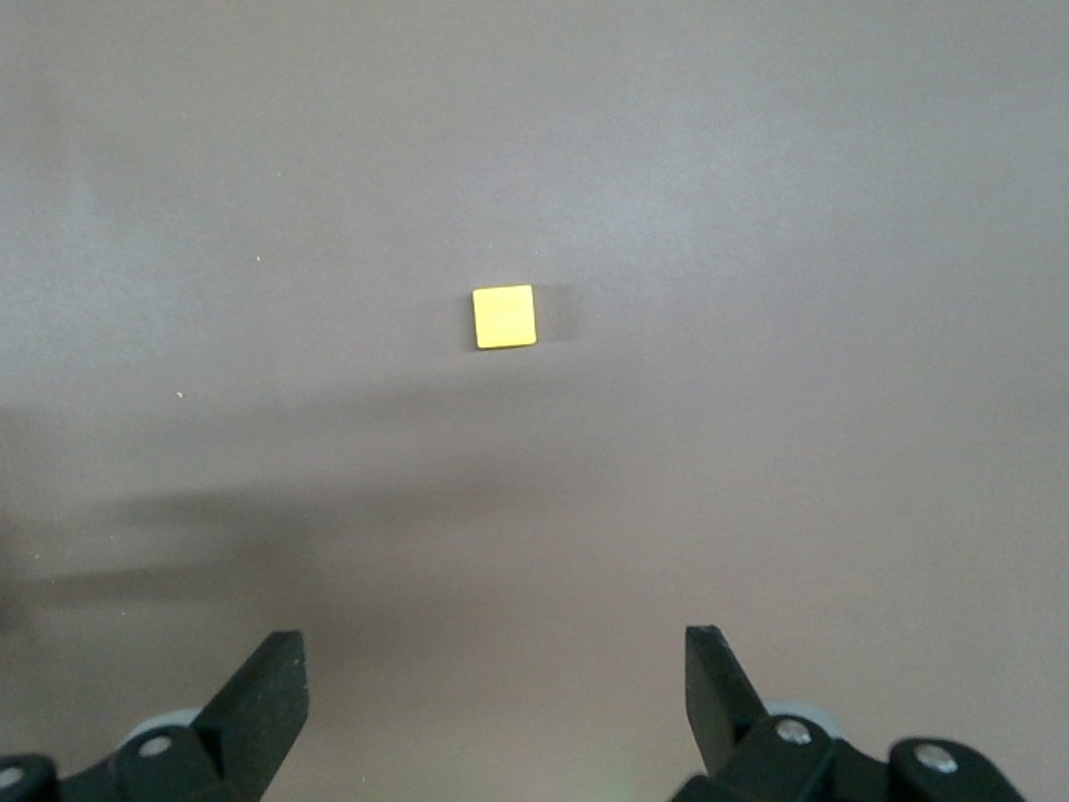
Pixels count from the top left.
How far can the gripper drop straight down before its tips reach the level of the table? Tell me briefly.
To bring its tips level with the table, the hand must descend 17.7 inches.

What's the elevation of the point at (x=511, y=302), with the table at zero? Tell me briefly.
Relative to the table, the height of the point at (x=511, y=302) is 1.6 inches.

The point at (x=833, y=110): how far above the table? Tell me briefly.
Measured up from the table, the point at (x=833, y=110) is at 0.0 inches.

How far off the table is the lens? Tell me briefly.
The lens's height over the table is 23.6 inches.

